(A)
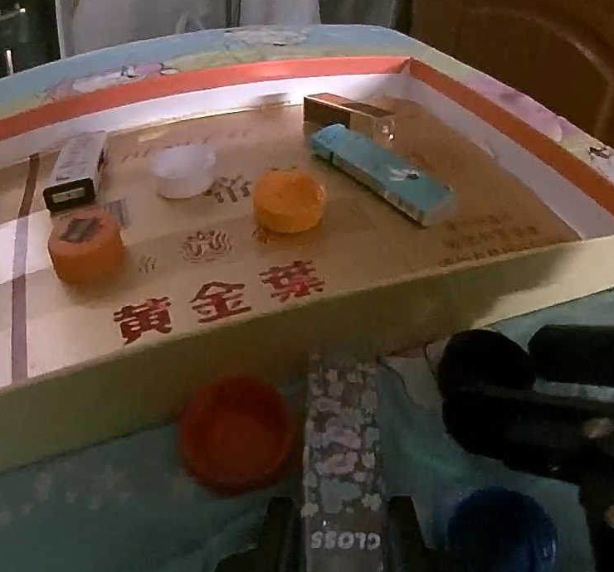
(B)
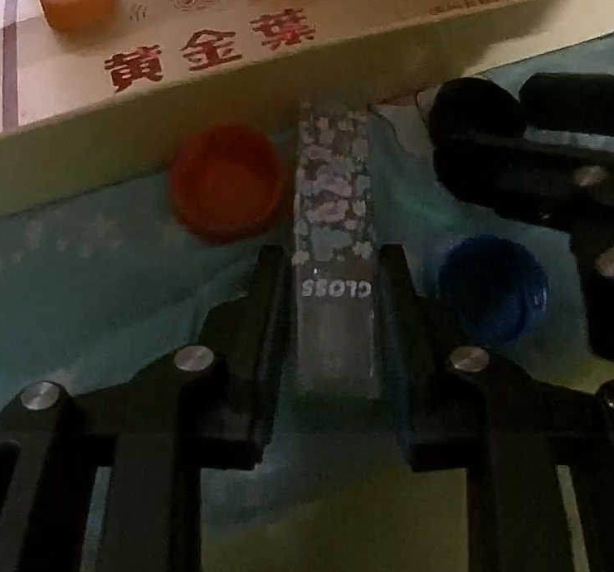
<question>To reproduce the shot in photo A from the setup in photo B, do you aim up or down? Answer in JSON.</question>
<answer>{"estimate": "up"}</answer>
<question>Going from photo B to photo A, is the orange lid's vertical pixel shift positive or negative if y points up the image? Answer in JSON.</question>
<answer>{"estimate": "negative"}</answer>
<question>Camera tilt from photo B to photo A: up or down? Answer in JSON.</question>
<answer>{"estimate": "up"}</answer>
